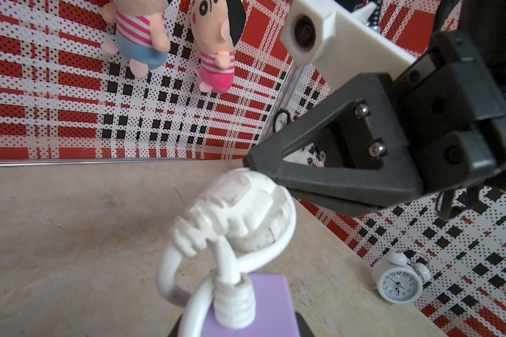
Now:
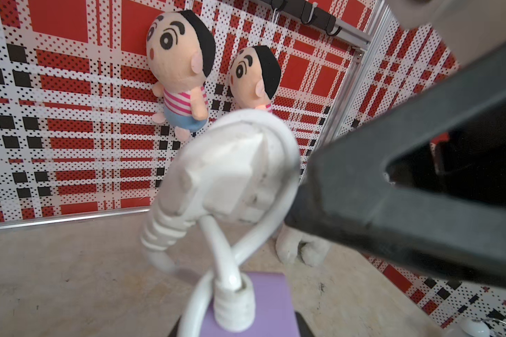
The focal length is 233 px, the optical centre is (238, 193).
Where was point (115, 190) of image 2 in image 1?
[51, 136]
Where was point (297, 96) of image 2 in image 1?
[257, 55]
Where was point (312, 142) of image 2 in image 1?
[268, 107]
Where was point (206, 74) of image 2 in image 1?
[168, 1]
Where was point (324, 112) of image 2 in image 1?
[281, 77]
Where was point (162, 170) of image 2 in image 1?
[110, 117]
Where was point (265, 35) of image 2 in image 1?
out of view
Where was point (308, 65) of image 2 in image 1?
[269, 22]
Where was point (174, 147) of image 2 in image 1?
[125, 91]
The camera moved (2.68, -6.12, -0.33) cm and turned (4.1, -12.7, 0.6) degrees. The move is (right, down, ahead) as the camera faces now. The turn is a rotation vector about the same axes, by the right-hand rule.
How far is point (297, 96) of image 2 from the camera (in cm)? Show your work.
In image 1: (257, 55)
Lens distortion: small, but non-square pixels can throw off triangulation
Estimated depth ≈ 64.1 cm
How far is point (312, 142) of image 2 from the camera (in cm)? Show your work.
In image 1: (268, 107)
Lens distortion: small, but non-square pixels can throw off triangulation
Estimated depth ≈ 77.2 cm
